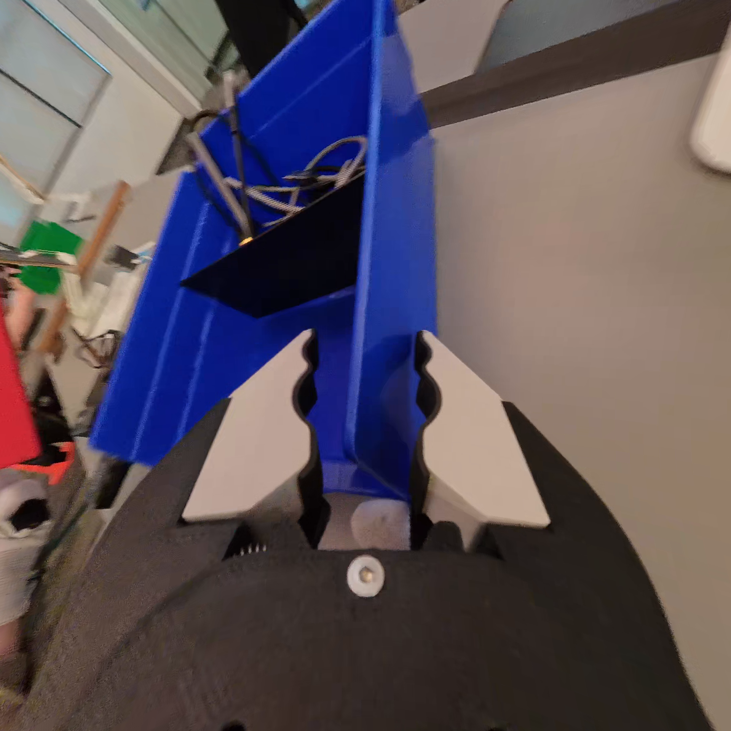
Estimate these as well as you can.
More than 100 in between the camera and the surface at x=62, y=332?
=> No.
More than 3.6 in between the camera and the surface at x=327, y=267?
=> Yes.
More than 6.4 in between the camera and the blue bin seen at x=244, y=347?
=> Yes.
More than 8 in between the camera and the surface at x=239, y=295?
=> Yes.
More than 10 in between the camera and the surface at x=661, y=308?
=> No.
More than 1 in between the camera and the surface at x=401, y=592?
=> Yes.
